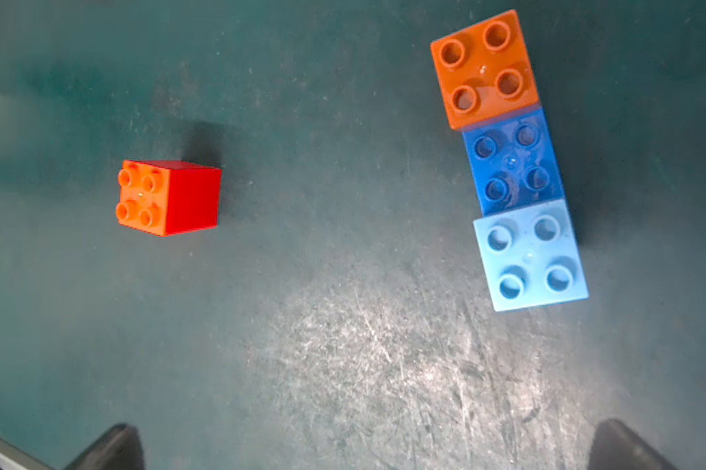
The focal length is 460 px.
Operator: Trimming the picture strip by strip from its bottom, does the orange brick @ (484, 67) survive longer than the blue brick @ (525, 238)? Format: JSON
Robot: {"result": "yes"}
Operator: Suppose the image is cut down the middle and the two halves trade places. Would the blue brick @ (525, 238) then sit in the left-hand half? Format: JSON
Robot: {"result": "yes"}
Operator: One statement says the orange brick @ (484, 67) is right of the image centre; another says it is left. Which should be rejected, the second or the first? Format: JSON
Robot: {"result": "the second"}
Operator: Would the orange brick @ (484, 67) have to move leftward in the picture to reach its centre? Format: JSON
Robot: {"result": "yes"}
